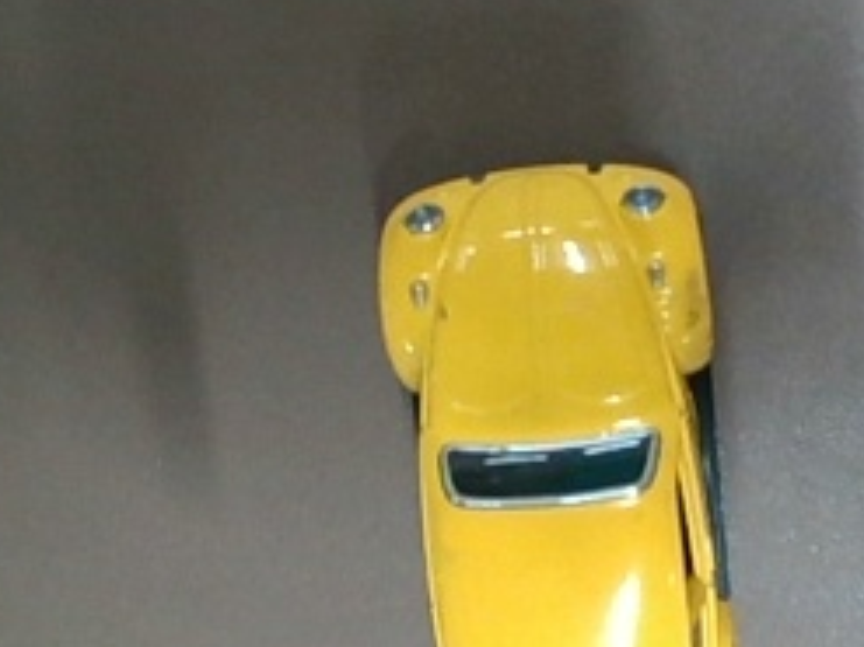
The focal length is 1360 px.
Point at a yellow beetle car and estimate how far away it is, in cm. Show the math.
Position in the image: (543, 285)
Edges: (424, 519), (717, 492)
Size in the image = √((717 − 424)² + (519 − 492)²) = 294 px
Physical size ≈ 4.1 cm
Depth = focal length × physical size / size in the image = 1360 × 4.1 / 294 = 19.0 cm
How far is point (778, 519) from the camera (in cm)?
21.5
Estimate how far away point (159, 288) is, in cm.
21.5
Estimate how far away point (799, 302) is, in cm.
20.9
